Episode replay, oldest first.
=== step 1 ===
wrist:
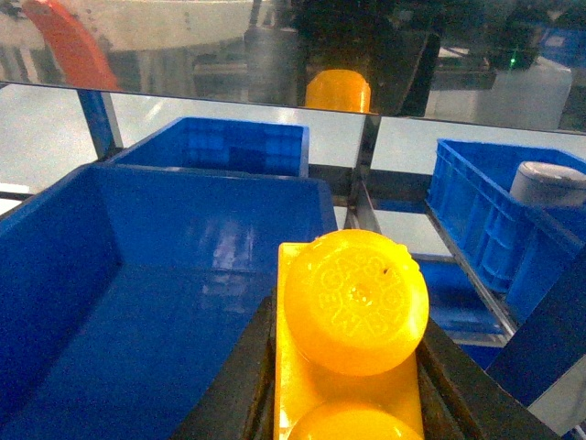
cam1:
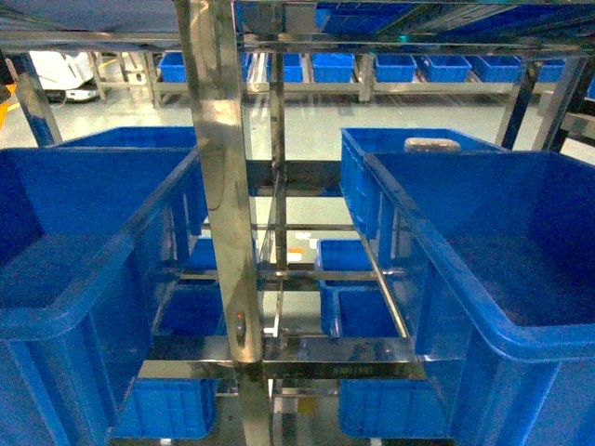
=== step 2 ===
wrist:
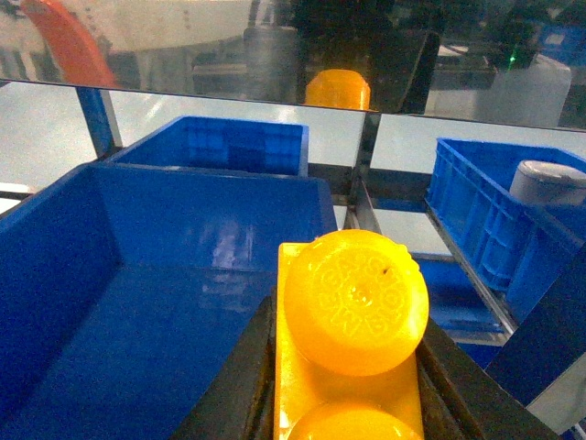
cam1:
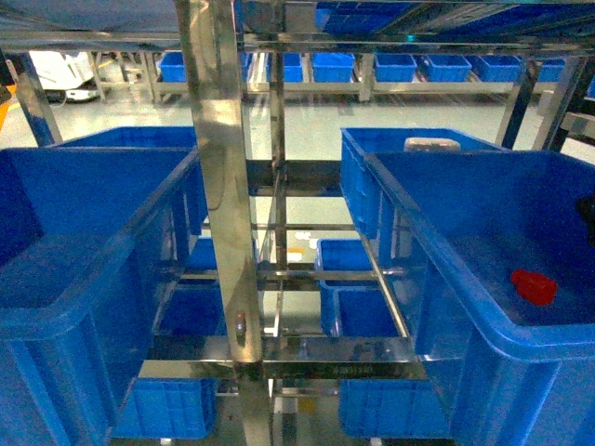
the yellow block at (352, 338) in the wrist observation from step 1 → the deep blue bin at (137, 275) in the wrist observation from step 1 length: 59.0 cm
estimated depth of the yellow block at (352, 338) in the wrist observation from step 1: 6.4 cm
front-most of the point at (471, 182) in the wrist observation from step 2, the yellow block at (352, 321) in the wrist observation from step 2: The yellow block at (352, 321) in the wrist observation from step 2
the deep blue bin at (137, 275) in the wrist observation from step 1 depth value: 58.7 cm
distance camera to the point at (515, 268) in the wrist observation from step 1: 60.8 cm
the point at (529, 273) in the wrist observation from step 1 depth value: 56.3 cm
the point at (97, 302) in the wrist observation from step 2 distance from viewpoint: 52.9 cm
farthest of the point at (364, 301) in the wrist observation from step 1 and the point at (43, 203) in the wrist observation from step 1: The point at (43, 203) in the wrist observation from step 1
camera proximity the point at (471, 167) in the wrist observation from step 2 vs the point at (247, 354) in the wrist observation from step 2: The point at (247, 354) in the wrist observation from step 2
